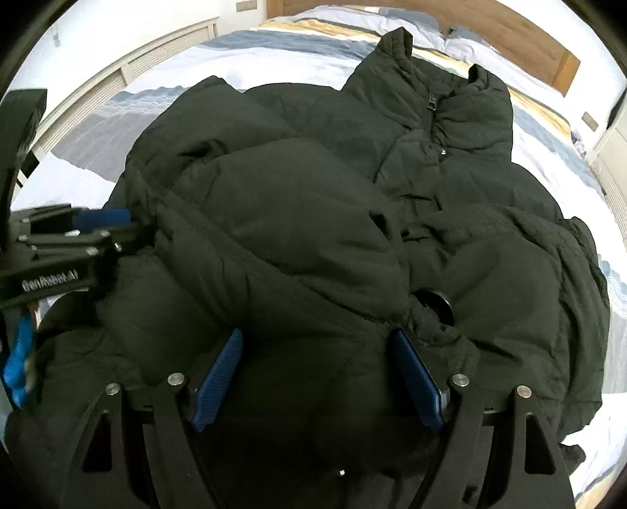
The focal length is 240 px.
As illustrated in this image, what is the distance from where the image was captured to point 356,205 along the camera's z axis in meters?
0.11

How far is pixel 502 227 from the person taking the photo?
0.12 m

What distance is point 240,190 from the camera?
0.363ft

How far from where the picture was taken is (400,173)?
0.20 metres

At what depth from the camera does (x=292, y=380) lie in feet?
0.29

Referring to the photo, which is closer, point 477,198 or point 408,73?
point 477,198

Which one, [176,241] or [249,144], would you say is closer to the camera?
[176,241]

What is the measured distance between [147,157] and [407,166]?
0.729 feet

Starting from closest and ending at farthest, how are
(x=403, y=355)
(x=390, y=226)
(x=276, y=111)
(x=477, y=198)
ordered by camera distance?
(x=403, y=355), (x=390, y=226), (x=477, y=198), (x=276, y=111)

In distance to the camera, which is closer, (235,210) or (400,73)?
(235,210)

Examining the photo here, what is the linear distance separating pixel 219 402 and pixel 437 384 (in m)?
0.08

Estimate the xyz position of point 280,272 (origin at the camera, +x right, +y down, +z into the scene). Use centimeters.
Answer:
(-1.7, 0.3, 10.6)

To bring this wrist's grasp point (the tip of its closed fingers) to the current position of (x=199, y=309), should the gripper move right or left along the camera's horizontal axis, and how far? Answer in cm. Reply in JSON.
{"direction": "left", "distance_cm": 6.1}

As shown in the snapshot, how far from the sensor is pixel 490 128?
8.69 inches

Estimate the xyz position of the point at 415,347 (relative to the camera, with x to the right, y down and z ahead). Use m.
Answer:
(0.039, 0.033, 0.088)

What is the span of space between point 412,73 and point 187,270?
0.35 m

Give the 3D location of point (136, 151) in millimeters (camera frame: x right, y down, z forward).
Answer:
(-155, -98, 146)

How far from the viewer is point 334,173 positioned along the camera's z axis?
118 millimetres

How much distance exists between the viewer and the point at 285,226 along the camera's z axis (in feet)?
0.35

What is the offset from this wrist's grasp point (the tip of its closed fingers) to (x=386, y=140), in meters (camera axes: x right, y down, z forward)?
(0.067, -0.162, 0.083)

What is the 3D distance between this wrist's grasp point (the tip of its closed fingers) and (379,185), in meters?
0.14

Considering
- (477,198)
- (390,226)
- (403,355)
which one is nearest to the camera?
(403,355)

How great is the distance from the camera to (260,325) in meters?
0.10

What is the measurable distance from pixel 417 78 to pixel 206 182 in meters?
0.31

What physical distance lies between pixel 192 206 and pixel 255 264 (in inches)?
1.99

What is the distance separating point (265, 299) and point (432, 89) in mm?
339

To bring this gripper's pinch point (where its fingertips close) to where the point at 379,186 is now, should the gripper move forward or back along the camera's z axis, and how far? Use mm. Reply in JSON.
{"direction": "forward", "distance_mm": 66}
